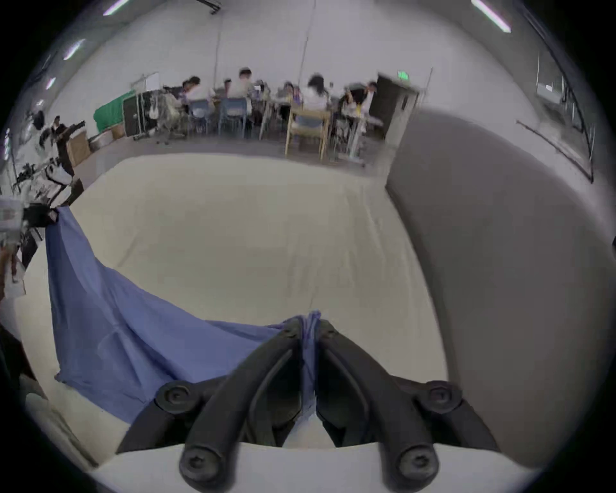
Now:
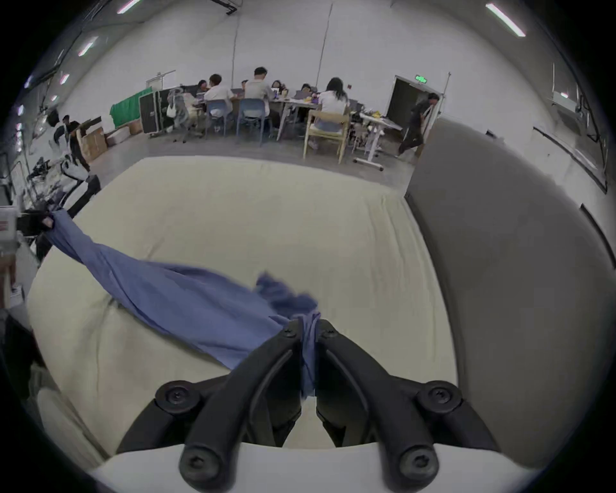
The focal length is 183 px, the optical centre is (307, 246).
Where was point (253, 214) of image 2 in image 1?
[234, 211]
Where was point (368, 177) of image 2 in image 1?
[349, 170]
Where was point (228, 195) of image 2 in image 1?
[209, 193]
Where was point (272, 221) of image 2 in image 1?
[253, 217]
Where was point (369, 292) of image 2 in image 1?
[351, 282]
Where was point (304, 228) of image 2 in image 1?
[285, 222]
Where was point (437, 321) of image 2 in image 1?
[422, 308]
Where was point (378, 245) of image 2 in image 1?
[359, 236]
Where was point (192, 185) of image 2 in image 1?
[174, 185]
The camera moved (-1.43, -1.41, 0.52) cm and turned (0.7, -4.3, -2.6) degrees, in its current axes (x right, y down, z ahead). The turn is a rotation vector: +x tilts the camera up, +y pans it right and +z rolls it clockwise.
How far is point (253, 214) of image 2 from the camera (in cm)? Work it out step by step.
In image 1: (234, 211)
Lens distortion: small
With the camera's turn undone = (234, 211) rotated by (-0.7, 4.3, 2.6) degrees = (251, 211)
Disparity in y = 211 − 214 = -3 px, too small to triangulate
Estimated depth ≈ 61.3 cm
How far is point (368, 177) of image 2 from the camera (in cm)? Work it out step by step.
In image 1: (349, 170)
Lens distortion: too large to triangulate
Estimated depth ≈ 220.6 cm
